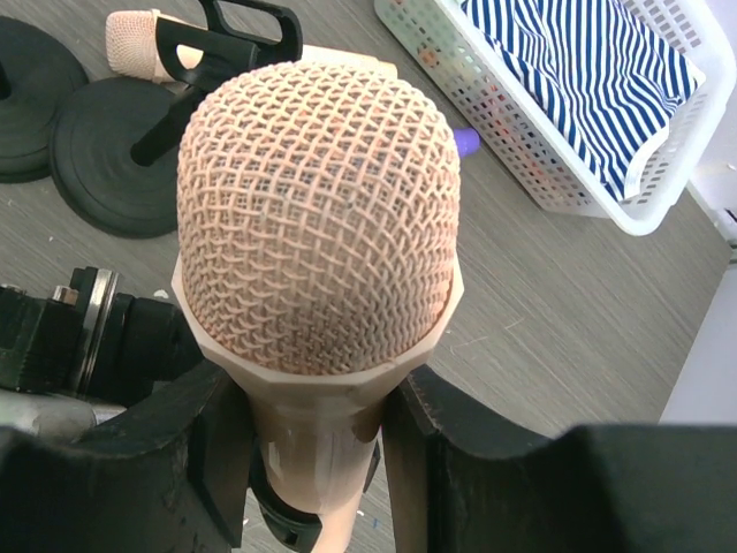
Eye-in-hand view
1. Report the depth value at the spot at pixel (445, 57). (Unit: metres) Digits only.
0.431
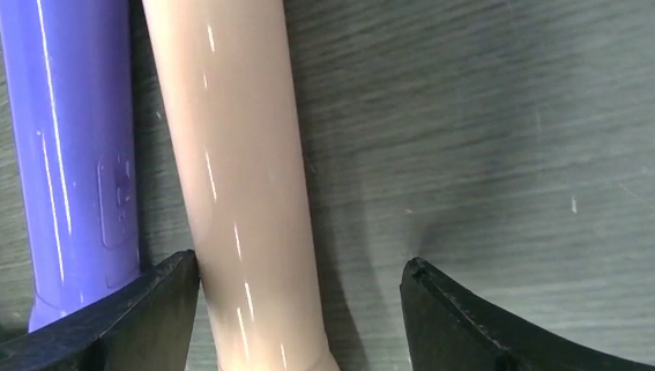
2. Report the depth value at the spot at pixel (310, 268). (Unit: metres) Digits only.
0.144
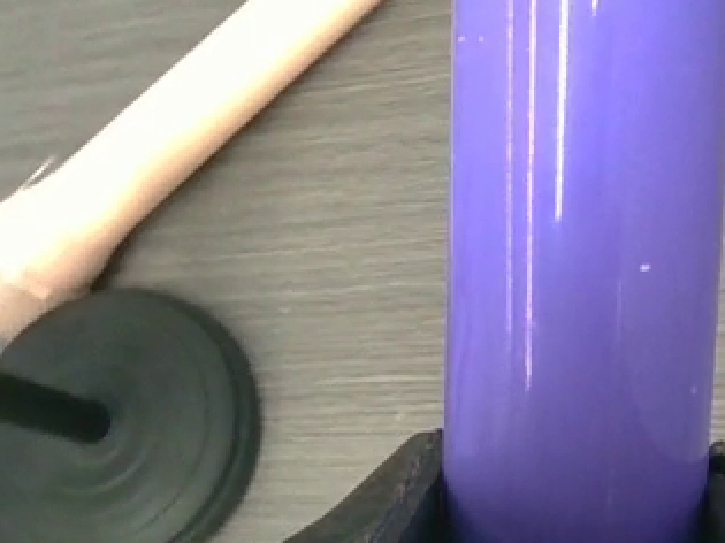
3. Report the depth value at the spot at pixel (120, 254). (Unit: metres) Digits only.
0.449
